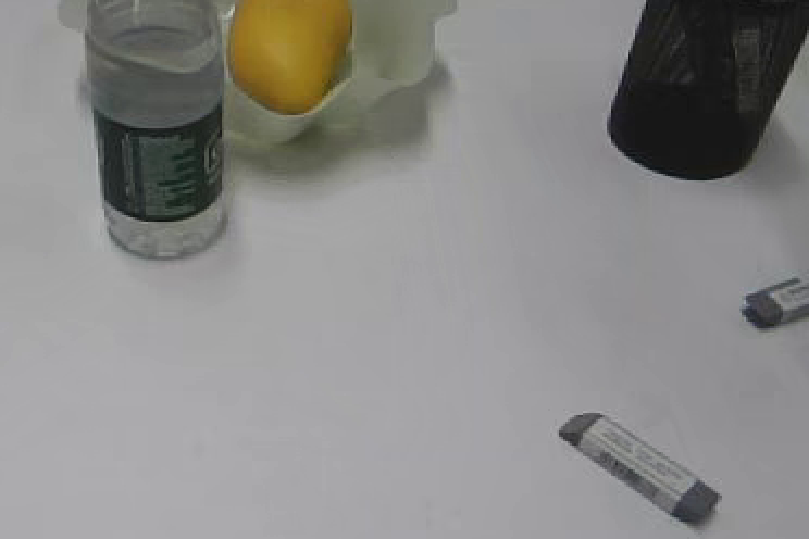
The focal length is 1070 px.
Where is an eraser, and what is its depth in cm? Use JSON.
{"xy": [670, 485], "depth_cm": 41.9}
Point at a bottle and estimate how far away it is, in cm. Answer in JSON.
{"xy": [153, 40], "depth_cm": 43.0}
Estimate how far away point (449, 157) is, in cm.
57.7
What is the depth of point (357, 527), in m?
0.412
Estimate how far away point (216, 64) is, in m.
0.449
